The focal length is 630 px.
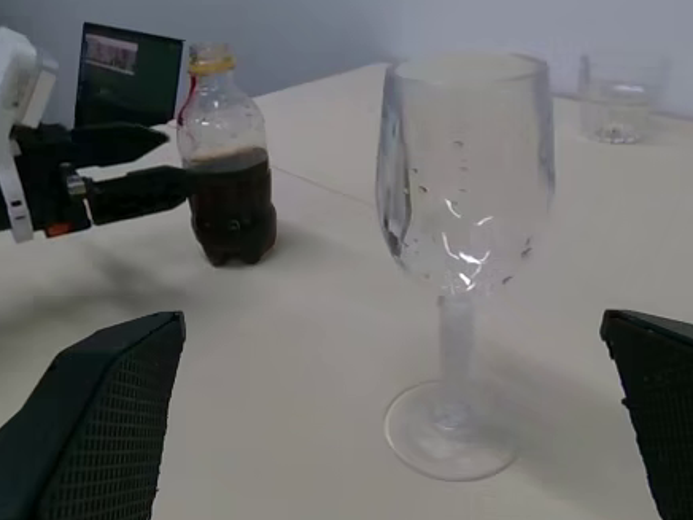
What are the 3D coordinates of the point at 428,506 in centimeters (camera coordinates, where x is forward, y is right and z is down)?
(27.7, 3.6, 10.8)

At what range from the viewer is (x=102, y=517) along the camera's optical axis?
2.67 inches

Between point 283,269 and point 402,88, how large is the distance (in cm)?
24.9

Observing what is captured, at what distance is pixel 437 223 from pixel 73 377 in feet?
0.609

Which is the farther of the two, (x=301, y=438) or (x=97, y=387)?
(x=301, y=438)

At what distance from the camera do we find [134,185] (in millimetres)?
421

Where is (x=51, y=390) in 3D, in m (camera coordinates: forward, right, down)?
(0.068, -0.032, 0.014)

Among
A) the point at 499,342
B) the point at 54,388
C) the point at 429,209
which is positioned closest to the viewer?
the point at 54,388

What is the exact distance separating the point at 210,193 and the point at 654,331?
0.377 m

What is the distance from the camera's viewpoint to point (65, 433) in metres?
0.062

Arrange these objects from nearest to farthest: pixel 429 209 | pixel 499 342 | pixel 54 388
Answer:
pixel 54 388, pixel 429 209, pixel 499 342

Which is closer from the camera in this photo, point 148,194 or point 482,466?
point 482,466

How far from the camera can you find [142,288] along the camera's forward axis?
0.442 meters

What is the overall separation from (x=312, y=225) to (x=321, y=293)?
3.98 inches

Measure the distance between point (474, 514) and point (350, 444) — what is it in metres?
0.068

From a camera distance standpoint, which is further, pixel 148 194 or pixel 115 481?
pixel 148 194

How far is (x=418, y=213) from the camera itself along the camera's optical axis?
0.244m

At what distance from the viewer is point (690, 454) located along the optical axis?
80 millimetres

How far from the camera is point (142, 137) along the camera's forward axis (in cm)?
45.1

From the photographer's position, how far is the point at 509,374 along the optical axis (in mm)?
348

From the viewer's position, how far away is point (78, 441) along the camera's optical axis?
0.063m

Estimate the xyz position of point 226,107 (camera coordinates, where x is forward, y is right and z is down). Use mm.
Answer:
(429, -81, -104)

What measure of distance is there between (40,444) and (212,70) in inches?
15.52
